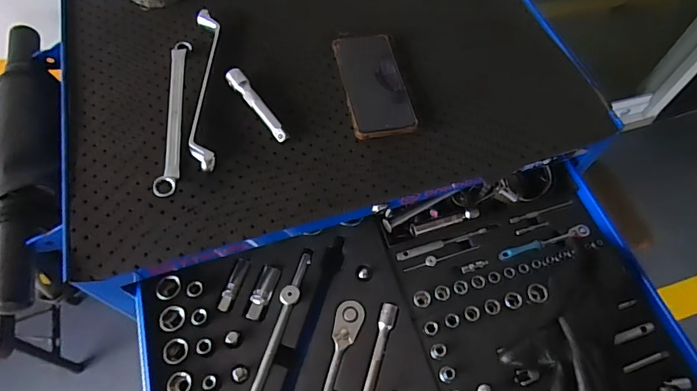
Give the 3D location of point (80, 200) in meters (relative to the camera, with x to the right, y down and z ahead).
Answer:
(-0.289, 0.005, 0.496)

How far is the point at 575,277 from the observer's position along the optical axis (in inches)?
20.50

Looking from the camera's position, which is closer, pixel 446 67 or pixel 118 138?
pixel 118 138

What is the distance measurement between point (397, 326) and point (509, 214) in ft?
0.71

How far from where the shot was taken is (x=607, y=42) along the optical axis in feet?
6.45

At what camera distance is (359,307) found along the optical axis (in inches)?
21.09

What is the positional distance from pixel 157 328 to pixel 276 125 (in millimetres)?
264

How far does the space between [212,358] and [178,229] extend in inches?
5.69

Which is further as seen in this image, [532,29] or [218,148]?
[532,29]

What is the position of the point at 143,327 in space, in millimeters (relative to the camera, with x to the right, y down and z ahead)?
(-225, 145, 507)

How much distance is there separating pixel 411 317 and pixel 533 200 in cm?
23.0

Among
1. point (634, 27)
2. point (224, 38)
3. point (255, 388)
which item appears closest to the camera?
point (255, 388)

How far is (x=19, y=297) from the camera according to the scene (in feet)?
1.65

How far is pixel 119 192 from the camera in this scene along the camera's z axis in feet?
1.67

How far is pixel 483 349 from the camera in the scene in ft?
1.68

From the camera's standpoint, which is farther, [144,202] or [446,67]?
[446,67]

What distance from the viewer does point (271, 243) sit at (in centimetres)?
56.8

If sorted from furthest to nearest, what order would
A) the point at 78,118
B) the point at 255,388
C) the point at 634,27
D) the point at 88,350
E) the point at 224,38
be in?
1. the point at 634,27
2. the point at 88,350
3. the point at 224,38
4. the point at 78,118
5. the point at 255,388

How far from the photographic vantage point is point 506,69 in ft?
2.03

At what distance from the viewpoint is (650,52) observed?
1.89 m

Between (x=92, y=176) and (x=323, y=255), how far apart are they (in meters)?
0.28

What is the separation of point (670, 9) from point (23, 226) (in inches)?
88.92

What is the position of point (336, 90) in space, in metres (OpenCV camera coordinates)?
(-0.015, -0.137, 0.584)
